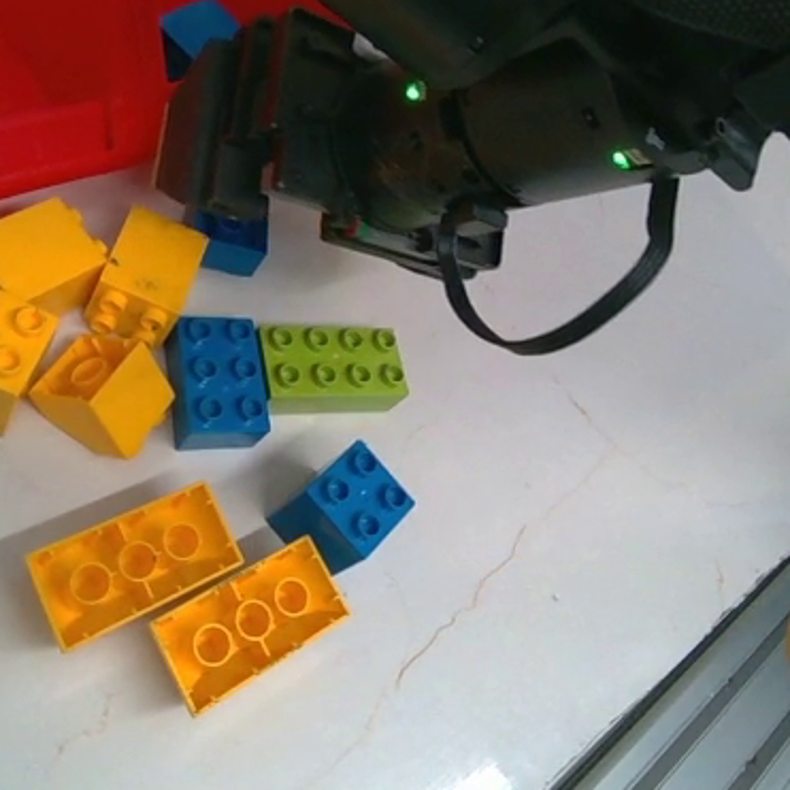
<question>How broad is the blue brick at pixel <352, 505>? Roughly is fine. Don't use digits.</question>
<answer>Four centimetres</answer>
<question>Compute the depth of the blue brick at pixel <352, 505> in camera coordinates. Roughly is fine. Don't use digits.</question>
<answer>Twenty-nine centimetres</answer>
<question>Please work out how wide the small green brick at pixel <324, 369> is. Roughly is fine. Don't use digits.</question>
<answer>Four centimetres</answer>
